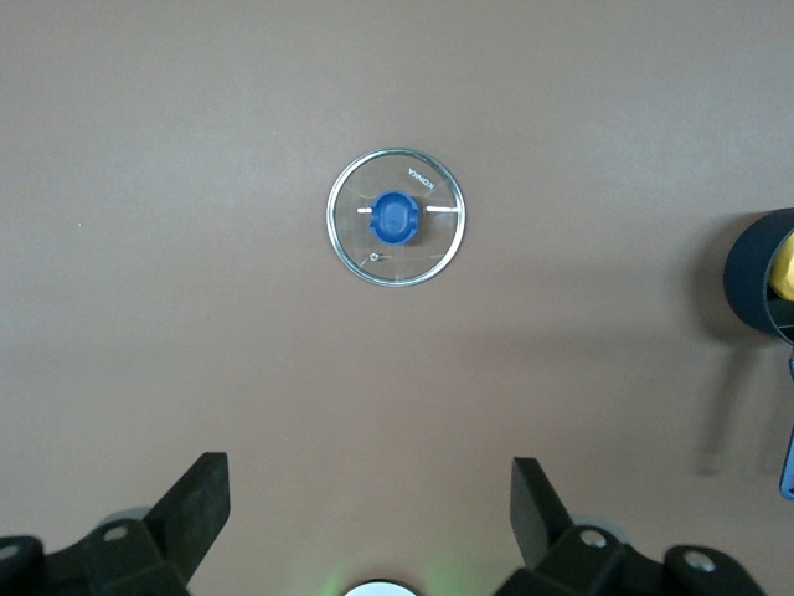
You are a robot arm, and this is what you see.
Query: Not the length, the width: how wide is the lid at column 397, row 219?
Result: 174 mm.
